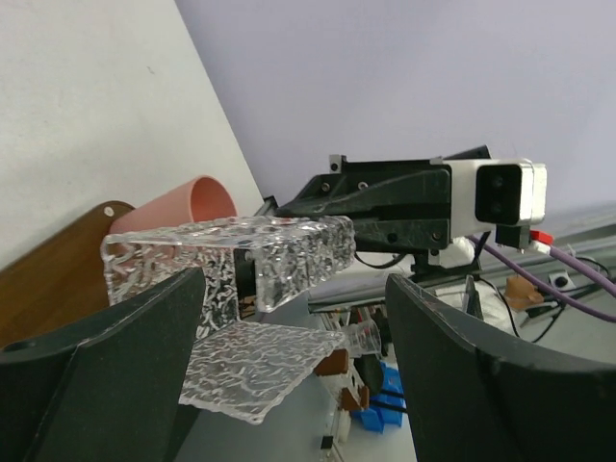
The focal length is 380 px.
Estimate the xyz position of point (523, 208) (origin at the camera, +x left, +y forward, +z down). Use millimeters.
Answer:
(-140, 242, -17)

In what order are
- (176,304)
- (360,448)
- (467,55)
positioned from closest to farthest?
(176,304) → (467,55) → (360,448)

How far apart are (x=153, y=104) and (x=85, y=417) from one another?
1.993 feet

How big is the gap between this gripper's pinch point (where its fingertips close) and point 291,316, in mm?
735

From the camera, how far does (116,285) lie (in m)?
0.195

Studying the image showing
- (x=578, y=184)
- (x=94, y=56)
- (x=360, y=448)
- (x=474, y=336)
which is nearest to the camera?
(x=474, y=336)

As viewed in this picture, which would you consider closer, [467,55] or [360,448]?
[467,55]

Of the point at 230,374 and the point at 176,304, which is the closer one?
the point at 176,304

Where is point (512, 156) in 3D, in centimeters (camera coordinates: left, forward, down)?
(-41.1, 74.7, -15.7)

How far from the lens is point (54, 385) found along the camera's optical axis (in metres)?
0.064

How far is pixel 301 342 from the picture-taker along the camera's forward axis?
235mm

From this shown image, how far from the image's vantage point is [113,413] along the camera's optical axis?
82 millimetres

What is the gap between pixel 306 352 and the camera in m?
0.221

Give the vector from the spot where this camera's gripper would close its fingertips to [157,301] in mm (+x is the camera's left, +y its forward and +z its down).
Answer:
(37, -44, 1)

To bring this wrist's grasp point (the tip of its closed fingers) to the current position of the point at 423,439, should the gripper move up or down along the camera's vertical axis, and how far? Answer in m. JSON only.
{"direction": "down", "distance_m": 0.037}

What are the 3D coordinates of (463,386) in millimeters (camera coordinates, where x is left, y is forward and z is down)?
(-31, 73, 30)

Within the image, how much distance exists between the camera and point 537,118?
0.707m

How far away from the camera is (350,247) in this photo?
9.25 inches

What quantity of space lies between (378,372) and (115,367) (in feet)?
6.572

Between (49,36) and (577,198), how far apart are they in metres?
0.922

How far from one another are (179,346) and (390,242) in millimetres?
180

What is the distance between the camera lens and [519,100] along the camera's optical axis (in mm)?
701

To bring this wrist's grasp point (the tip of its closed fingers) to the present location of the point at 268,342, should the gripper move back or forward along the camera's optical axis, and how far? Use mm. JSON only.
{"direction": "forward", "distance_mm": 86}

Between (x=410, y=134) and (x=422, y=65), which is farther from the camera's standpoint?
(x=410, y=134)

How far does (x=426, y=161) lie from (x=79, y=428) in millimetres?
264

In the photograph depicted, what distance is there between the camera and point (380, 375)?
1940 millimetres

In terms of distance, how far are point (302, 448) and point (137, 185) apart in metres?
0.607
